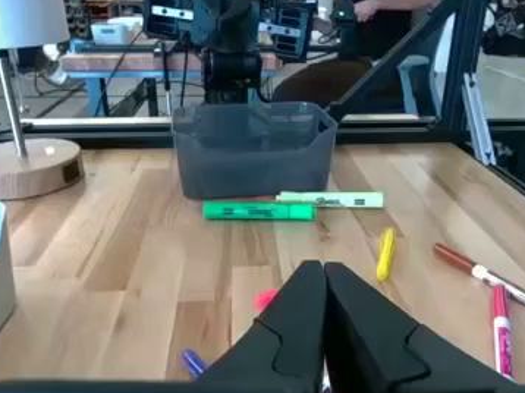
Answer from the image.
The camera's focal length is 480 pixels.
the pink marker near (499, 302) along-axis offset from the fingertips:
229mm
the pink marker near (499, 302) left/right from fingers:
right by 157mm
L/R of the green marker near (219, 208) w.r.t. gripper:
left
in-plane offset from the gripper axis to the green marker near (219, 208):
left by 84mm, down by 125mm
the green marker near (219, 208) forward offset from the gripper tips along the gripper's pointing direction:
388mm
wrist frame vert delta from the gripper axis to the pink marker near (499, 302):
down by 144mm
